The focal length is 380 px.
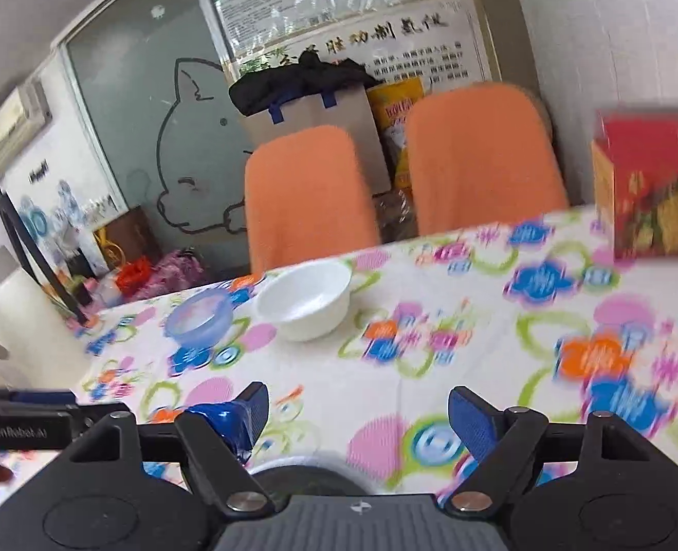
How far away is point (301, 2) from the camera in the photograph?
113.8 centimetres

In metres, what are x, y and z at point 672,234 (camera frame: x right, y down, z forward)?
(0.359, -0.051, 0.299)

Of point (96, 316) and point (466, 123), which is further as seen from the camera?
point (466, 123)

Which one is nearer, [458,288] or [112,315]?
[458,288]

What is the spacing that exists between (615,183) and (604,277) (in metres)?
0.10

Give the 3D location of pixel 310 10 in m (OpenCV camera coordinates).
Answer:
(-0.119, -0.963, 1.151)

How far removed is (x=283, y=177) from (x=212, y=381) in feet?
2.28

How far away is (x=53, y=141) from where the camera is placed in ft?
5.37

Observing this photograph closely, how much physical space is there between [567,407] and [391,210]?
986 mm

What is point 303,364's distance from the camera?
1.283ft

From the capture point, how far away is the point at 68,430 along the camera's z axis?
0.15 metres

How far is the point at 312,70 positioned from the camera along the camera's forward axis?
45.29 inches

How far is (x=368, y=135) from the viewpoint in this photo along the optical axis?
3.865 feet

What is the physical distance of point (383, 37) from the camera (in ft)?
3.81

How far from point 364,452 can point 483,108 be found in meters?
0.87

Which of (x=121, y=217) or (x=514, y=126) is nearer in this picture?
(x=514, y=126)

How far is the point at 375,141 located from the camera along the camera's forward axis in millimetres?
1174
